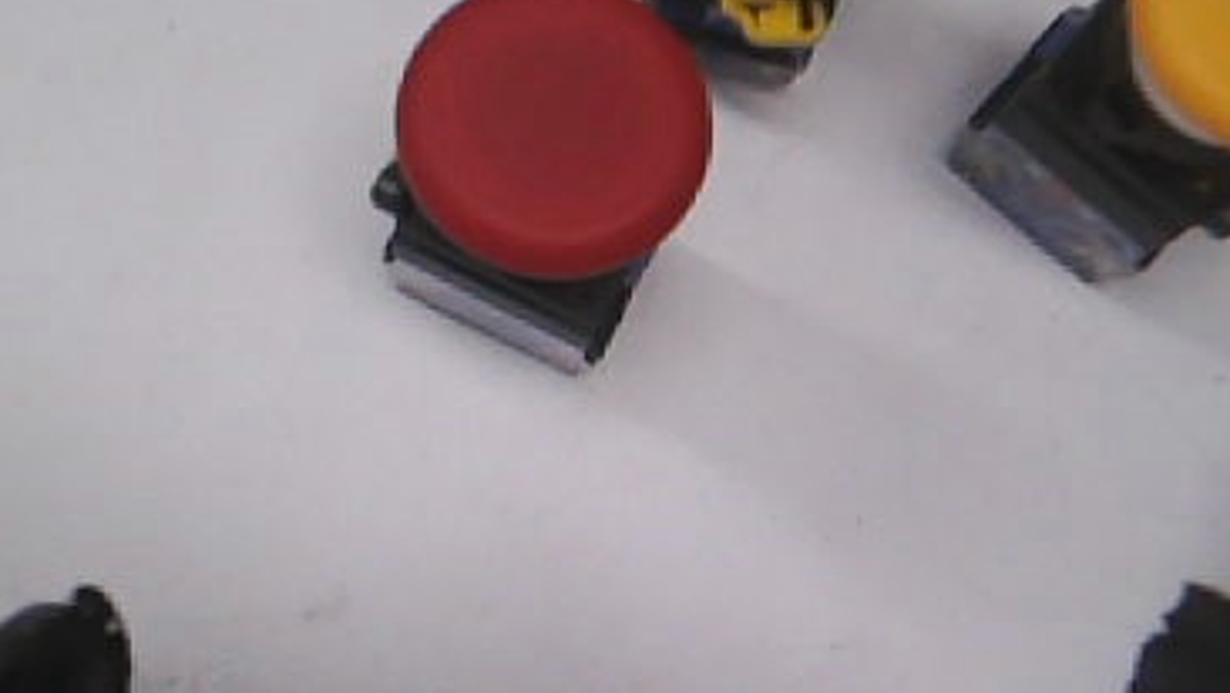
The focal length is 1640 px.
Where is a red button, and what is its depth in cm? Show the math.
Pixel: (556, 102)
Edges: (398, 127), (710, 127)
Size in the image = 710 - 398 = 312 px
True size ~ 3.7 cm
Depth = focal length * true size / size in the image = 1640 * 3.7 / 312 = 19.4 cm
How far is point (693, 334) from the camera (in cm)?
26.9
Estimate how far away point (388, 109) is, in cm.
27.0
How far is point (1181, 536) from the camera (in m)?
0.272
